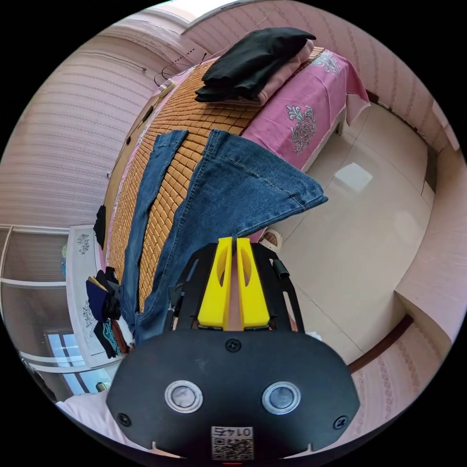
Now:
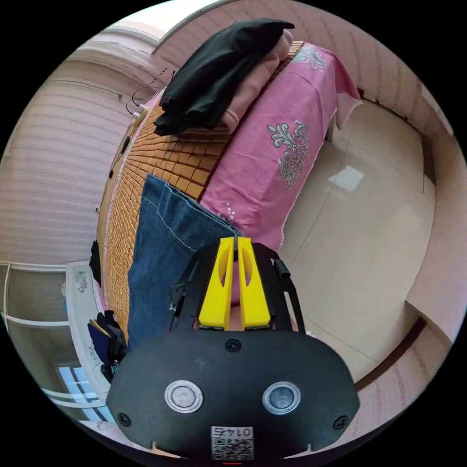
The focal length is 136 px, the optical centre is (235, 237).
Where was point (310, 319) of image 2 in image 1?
[303, 291]
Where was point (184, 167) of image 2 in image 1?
[220, 125]
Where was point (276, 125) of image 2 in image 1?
[292, 106]
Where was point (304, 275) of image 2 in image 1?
[303, 246]
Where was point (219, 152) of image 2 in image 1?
[251, 117]
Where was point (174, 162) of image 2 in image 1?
[211, 122]
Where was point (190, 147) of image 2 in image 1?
[227, 112]
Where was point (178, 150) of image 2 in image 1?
[215, 114]
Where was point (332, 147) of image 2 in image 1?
[341, 139]
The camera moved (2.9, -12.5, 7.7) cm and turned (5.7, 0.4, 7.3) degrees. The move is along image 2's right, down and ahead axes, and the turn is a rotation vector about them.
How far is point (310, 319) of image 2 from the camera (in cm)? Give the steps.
Same point in image 1: (303, 291)
Lens distortion: too large to triangulate
Estimated depth: about 60.8 cm
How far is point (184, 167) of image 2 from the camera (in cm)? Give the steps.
Same point in image 1: (220, 125)
Lens distortion: too large to triangulate
Estimated depth: about 25.6 cm
